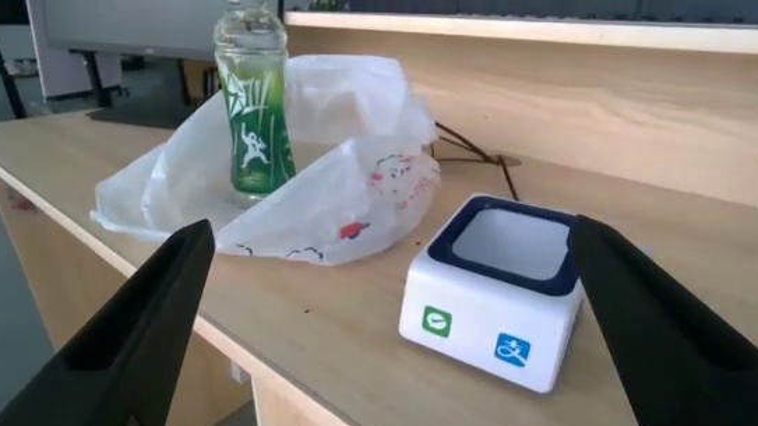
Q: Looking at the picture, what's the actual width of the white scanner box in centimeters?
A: 9.3 centimetres
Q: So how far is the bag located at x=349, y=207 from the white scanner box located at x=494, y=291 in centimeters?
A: 15.2 centimetres
